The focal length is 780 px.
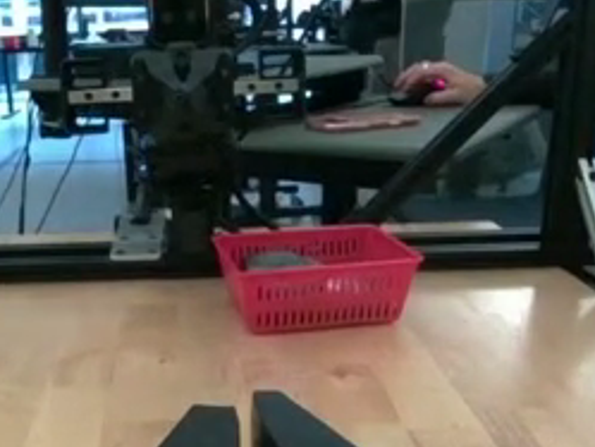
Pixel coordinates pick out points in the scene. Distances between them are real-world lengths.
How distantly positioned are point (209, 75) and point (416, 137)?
64.5cm

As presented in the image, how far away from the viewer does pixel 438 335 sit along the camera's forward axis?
63.1cm

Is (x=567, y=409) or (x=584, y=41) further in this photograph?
(x=584, y=41)

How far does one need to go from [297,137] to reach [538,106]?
43.5cm

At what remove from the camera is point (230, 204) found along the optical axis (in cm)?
77.7

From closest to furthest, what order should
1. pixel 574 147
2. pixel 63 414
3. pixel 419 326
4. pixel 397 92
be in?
1. pixel 63 414
2. pixel 419 326
3. pixel 574 147
4. pixel 397 92

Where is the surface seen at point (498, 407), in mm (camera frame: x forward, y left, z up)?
(518, -126, -119)

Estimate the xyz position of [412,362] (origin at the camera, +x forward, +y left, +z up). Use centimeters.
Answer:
(58.4, -8.1, -10.3)

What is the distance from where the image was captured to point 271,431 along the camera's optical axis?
3.56 inches

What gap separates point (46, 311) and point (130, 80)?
0.736 feet

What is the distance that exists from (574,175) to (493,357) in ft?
0.866

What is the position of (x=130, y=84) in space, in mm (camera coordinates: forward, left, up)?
(586, 128, 105)

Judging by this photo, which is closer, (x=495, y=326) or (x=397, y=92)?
(x=495, y=326)

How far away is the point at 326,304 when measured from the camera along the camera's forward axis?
2.083 feet

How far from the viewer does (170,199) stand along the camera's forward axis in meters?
0.760

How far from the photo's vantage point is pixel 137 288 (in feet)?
2.378

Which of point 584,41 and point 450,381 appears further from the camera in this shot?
point 584,41

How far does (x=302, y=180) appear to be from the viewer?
118.4cm

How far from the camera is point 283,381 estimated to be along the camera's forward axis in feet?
1.790

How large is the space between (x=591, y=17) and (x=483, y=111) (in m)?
0.117

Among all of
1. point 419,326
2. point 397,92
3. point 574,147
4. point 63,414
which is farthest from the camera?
point 397,92

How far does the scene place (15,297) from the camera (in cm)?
69.6

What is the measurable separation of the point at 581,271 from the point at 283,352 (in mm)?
352
